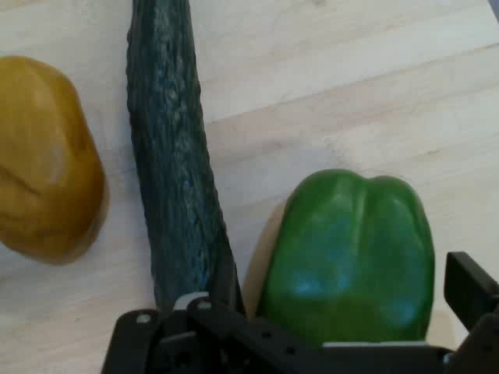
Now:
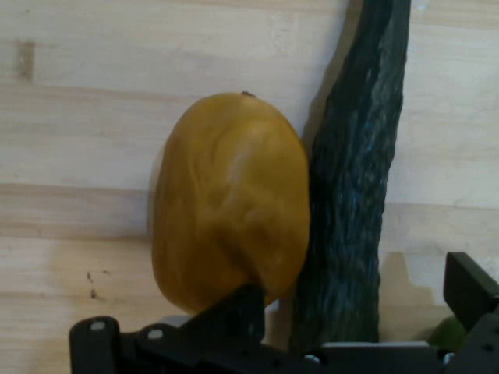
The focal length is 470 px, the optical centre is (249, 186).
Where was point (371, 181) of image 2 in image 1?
[174, 97]
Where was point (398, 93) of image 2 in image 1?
[179, 17]
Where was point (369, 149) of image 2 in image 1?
[163, 71]
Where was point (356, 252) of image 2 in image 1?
[176, 159]
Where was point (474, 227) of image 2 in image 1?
[303, 115]
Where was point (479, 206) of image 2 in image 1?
[302, 95]
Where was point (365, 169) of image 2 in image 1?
[164, 89]
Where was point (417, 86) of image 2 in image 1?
[219, 13]
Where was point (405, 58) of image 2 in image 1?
out of view
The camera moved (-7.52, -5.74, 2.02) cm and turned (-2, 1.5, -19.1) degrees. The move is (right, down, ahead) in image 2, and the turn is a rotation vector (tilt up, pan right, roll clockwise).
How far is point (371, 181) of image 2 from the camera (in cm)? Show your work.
In image 1: (174, 97)
Lens distortion: small
With the camera's turn undone = (174, 97) rotated by (2, -1.5, 19.1) degrees = (197, 58)
Disparity in x = 197 - 371 = -174 px
Pixels from centre = 197 - 249 = -52 px
Depth = (focal length × move right - pixels from centre × move ahead) / disparity = (470 × (-7.52) - (-52) × 2.02) / (-174) = (-3534.4 - (-105.04)) / (-174) = -3429.36 / (-174) = 19.7 cm
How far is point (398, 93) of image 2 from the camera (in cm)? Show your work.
In image 1: (179, 17)
Lens distortion: small
With the camera's turn undone = (179, 17) rotated by (2, -1.5, 19.1) degrees = (229, -18)
Disparity in x = 229 - 398 = -169 px
Pixels from centre = 229 - 249 = -20 px
Depth = (focal length × move right - pixels from centre × move ahead) / disparity = (470 × (-7.52) - (-20) × 2.02) / (-169) = (-3534.4 - (-40.4)) / (-169) = -3494 / (-169) = 20.7 cm
